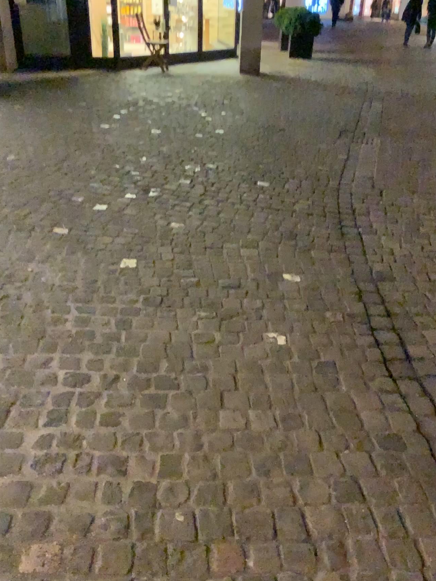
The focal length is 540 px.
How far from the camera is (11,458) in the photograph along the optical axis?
1629mm

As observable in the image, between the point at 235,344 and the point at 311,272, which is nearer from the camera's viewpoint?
the point at 235,344

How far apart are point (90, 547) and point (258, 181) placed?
3269 millimetres

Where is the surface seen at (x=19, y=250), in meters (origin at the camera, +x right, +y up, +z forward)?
(-1.06, 0.22, 2.87)

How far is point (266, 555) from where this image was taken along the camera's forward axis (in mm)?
1407

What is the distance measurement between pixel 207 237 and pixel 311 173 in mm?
1652

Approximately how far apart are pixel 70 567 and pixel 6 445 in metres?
0.49

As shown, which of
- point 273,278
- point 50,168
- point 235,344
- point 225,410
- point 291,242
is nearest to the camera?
point 225,410

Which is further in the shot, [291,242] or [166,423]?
[291,242]

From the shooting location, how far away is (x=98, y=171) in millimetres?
4167

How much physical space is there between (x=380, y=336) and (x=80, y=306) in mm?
1342

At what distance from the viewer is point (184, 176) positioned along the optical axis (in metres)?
4.20

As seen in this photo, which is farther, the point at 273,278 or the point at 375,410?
the point at 273,278

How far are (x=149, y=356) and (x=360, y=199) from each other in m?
2.47

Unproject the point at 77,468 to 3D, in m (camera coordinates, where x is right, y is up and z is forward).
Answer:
(-0.42, -0.53, 1.61)

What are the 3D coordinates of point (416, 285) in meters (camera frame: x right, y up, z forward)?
(1.04, 0.03, 2.80)

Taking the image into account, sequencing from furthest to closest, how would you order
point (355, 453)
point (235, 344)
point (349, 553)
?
point (235, 344), point (355, 453), point (349, 553)

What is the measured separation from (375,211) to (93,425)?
2694 millimetres

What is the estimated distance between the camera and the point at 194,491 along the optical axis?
1.57 metres

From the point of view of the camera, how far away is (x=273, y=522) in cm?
150

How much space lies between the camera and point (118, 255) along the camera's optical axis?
9.54ft

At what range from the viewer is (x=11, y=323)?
226 cm

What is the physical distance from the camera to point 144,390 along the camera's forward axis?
1.96 m
